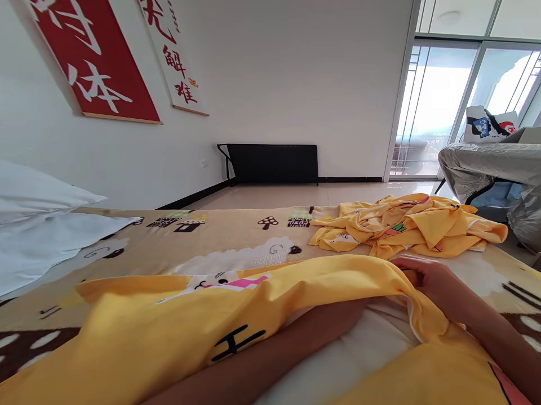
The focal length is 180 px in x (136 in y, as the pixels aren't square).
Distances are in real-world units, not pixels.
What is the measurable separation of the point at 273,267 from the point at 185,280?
0.511 ft

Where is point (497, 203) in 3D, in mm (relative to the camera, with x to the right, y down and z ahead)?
(2202, 15, 1179)

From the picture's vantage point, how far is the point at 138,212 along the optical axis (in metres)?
1.184

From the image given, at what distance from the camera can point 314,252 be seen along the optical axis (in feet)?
1.809

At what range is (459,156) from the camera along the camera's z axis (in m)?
0.896

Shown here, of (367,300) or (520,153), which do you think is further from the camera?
(520,153)

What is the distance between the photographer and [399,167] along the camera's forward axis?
257.4cm

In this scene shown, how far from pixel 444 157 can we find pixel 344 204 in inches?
42.98

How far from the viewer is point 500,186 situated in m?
1.102

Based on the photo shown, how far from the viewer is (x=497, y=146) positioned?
2.107 ft

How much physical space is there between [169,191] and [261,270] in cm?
184.1

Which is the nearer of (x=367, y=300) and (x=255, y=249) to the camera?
(x=367, y=300)

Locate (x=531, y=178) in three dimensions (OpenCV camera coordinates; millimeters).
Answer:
(1160, -146, 484)

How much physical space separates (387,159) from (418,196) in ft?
6.704

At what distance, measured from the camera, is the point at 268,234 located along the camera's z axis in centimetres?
72.2

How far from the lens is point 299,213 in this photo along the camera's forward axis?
0.863m

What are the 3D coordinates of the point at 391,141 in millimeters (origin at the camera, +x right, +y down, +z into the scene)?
(1521, -1079, 1999)

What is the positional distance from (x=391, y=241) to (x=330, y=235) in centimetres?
19.8

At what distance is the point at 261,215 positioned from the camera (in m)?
0.899

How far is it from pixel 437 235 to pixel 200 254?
73.6cm
